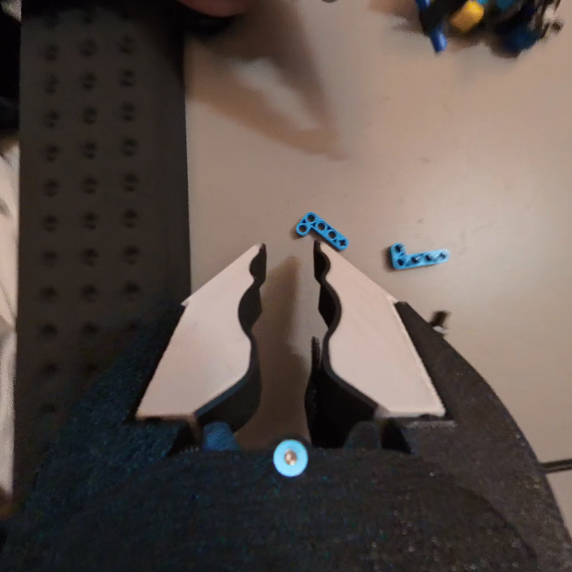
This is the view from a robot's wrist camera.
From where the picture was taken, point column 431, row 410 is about 6cm away.
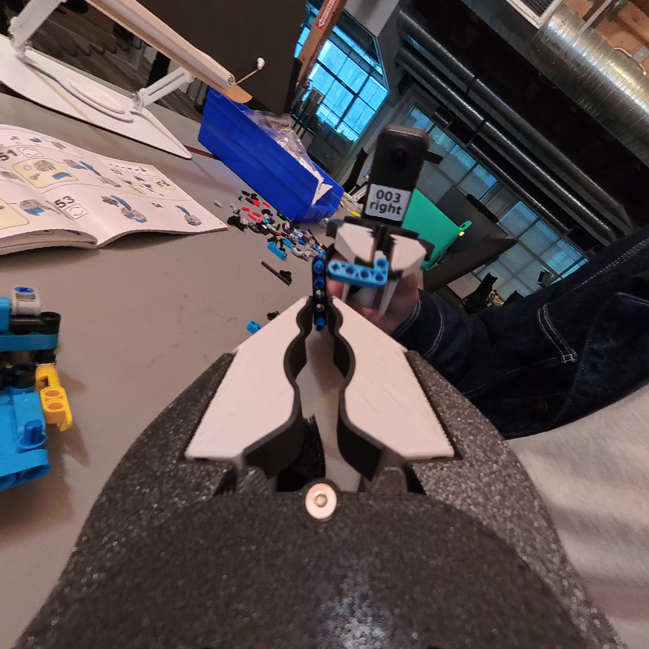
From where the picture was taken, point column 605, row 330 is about 27cm away.
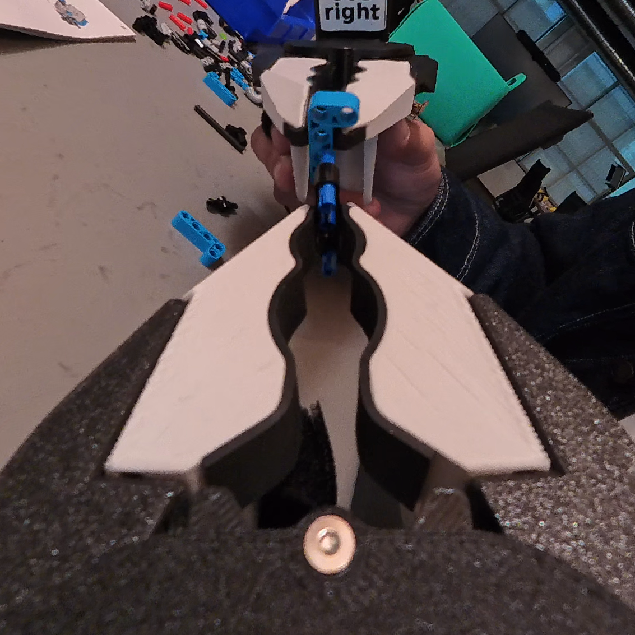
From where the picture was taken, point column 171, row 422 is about 7cm away.
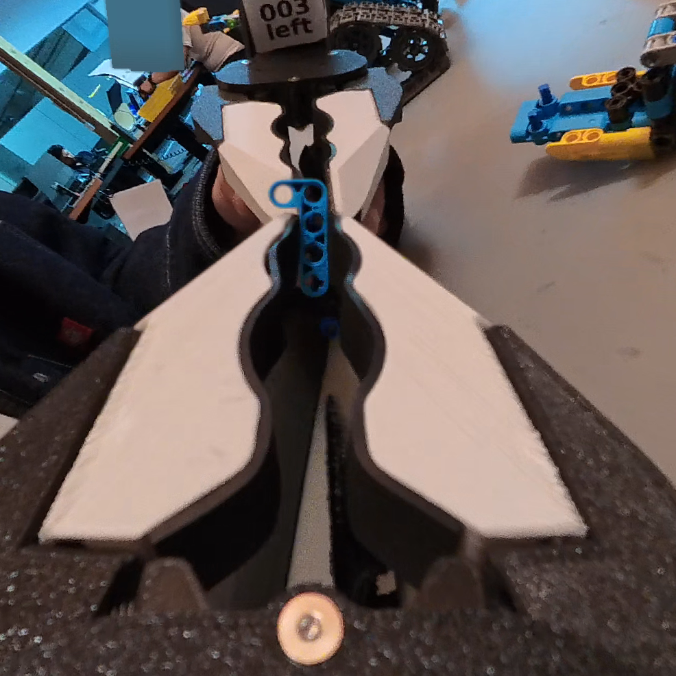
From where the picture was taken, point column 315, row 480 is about 26cm away.
